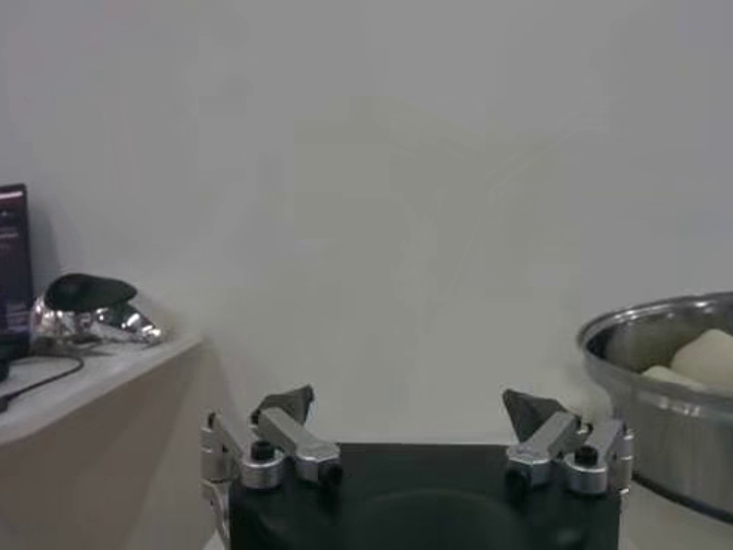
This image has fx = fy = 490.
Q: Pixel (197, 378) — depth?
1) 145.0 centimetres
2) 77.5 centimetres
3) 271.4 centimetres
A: 2
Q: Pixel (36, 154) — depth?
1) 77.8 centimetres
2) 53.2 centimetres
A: 1
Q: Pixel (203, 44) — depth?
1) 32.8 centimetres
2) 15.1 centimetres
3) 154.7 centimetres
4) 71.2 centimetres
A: 4
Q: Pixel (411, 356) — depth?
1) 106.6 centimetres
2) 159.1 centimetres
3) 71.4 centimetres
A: 3
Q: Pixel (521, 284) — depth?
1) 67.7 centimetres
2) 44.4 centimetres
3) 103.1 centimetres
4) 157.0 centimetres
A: 1
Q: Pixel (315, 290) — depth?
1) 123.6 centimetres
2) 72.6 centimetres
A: 2
